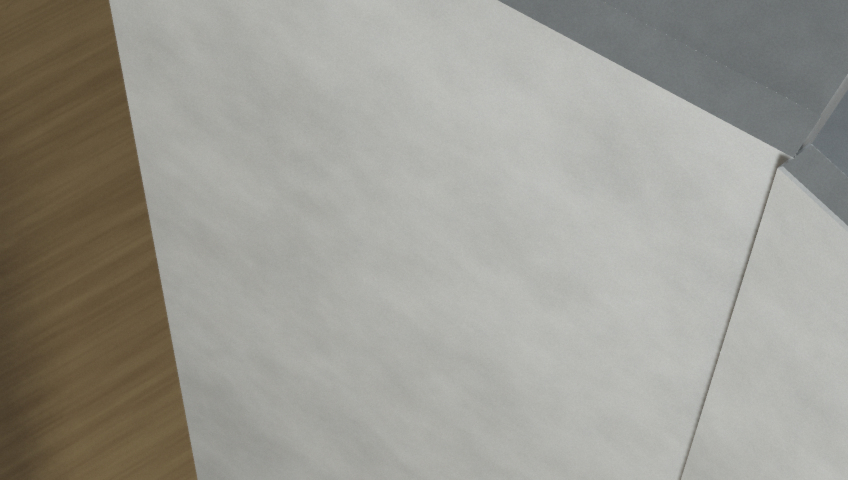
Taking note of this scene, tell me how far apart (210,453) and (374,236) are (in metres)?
0.360

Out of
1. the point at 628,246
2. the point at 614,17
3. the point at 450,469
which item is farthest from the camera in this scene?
the point at 450,469

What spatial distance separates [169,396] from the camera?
52.79 inches

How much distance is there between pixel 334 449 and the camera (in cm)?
104.6

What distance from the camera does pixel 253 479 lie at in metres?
1.154

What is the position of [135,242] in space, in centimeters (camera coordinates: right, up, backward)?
(-19.0, -0.2, -139.6)

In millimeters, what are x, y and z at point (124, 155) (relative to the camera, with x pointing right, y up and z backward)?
(-202, 57, -1430)

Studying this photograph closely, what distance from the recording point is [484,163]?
74.2 cm

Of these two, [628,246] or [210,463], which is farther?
[210,463]

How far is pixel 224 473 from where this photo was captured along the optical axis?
117.6 cm

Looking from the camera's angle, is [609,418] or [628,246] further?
[609,418]

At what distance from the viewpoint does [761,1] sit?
2.170 feet

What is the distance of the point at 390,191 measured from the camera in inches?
31.49

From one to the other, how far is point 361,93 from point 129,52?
5.03 inches

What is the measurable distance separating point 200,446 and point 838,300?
0.579 metres

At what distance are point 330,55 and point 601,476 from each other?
24.1 cm

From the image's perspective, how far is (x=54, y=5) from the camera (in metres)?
1.491

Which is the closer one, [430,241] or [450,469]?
[430,241]

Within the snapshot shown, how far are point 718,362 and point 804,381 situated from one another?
5.0 centimetres

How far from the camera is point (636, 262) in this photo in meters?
0.734

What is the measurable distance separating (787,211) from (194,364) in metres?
0.488

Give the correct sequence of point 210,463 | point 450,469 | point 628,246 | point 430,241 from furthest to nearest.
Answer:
point 210,463, point 450,469, point 430,241, point 628,246

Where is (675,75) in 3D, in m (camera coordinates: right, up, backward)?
(0.077, 0.050, -0.646)
